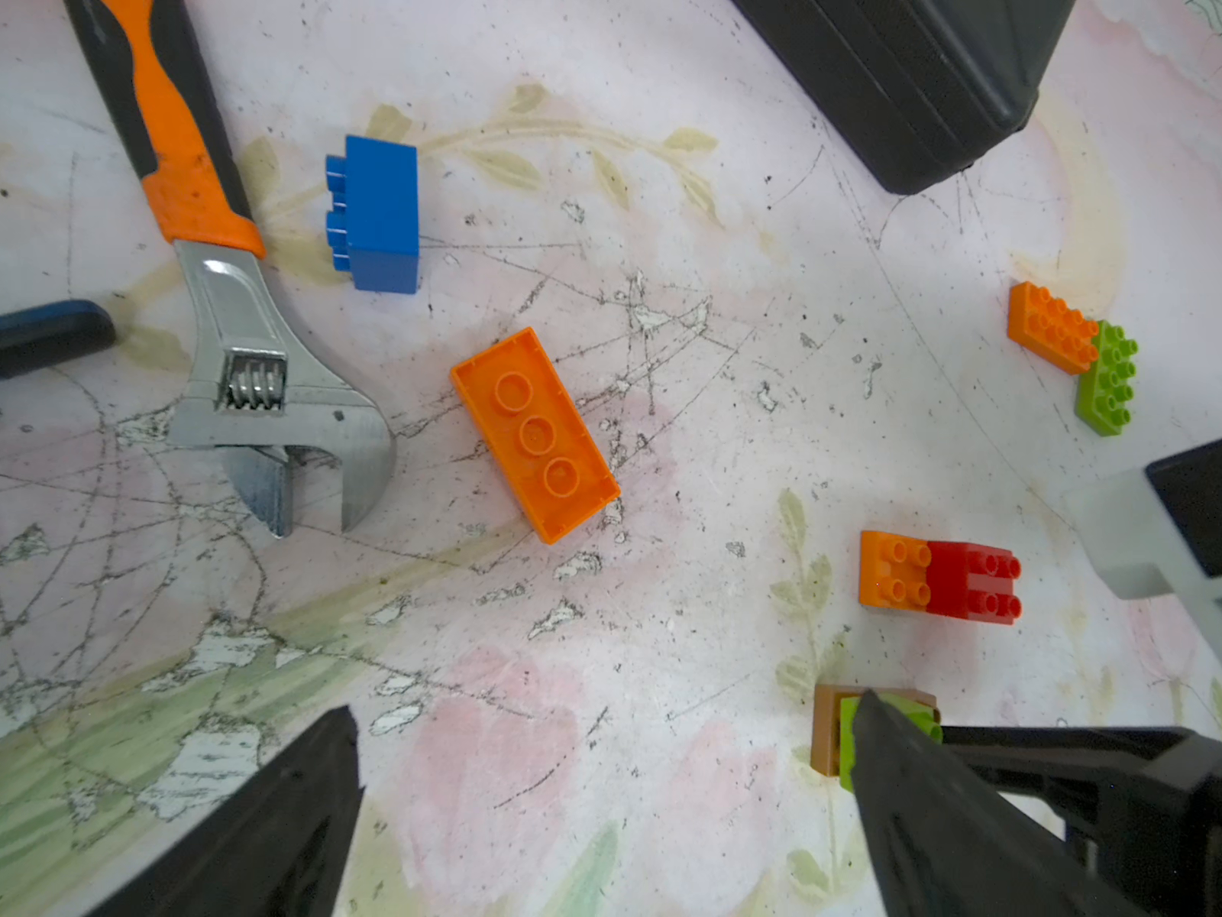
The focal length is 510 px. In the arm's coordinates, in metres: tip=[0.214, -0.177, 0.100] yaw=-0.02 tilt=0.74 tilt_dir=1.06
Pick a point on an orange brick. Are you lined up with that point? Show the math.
Orange brick: pixel (509, 387)
Where the gripper would land if lowered straight down: (507, 647)
Offset right in the image ≈ -0.005 m
Offset up in the image ≈ 0.082 m
Image right, in the arm's axes = (cos(yaw), sin(yaw)) = (cos(-0.02), sin(-0.02)) = (1.000, -0.020)
Image up, in the arm's axes = (-sin(yaw), cos(yaw)) = (0.020, 1.000)
Move = offset right × image right + offset up × image up = -0.005 × (1.000, -0.020) + 0.082 × (0.020, 1.000) = (-0.003, 0.082) m
Target = tip + move = (0.214, -0.177) + (-0.003, 0.082) = (0.211, -0.095) m
Length of the move = √((-0.003)² + 0.082²) = 0.082 m
Lined up (within 0.02 m)? 0.082 ≥ 0.02, so no
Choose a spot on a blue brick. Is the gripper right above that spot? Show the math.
Blue brick: pixel (372, 231)
Where the gripper would land if lowered straight down: (507, 647)
Offset right in the image ≈ -0.048 m
Offset up in the image ≈ 0.114 m
Image right, in the arm's axes = (cos(yaw), sin(yaw)) = (cos(-0.02), sin(-0.02)) = (1.000, -0.020)
Image up, in the arm's axes = (-sin(yaw), cos(yaw)) = (0.020, 1.000)
Move = offset right × image right + offset up × image up = -0.048 × (1.000, -0.020) + 0.114 × (0.020, 1.000) = (-0.046, 0.115) m
Target = tip + move = (0.214, -0.177) + (-0.046, 0.115) = (0.168, -0.062) m
Length of the move = √((-0.046)² + 0.115²) = 0.124 m
Lined up (within 0.02 m)? 0.124 ≥ 0.02, so no
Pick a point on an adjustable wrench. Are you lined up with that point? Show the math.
Adjustable wrench: pixel (265, 399)
Where the gripper would land if lowered straight down: (507, 647)
Offset right in the image ≈ -0.074 m
Offset up in the image ≈ 0.072 m
Image right, in the arm's axes = (cos(yaw), sin(yaw)) = (cos(-0.02), sin(-0.02)) = (1.000, -0.020)
Image up, in the arm's axes = (-sin(yaw), cos(yaw)) = (0.020, 1.000)
Move = offset right × image right + offset up × image up = -0.074 × (1.000, -0.020) + 0.072 × (0.020, 1.000) = (-0.073, 0.073) m
Target = tip + move = (0.214, -0.177) + (-0.073, 0.073) = (0.141, -0.104) m
Length of the move = √((-0.073)² + 0.073²) = 0.103 m
Lined up (within 0.02 m)? 0.103 ≥ 0.02, so no
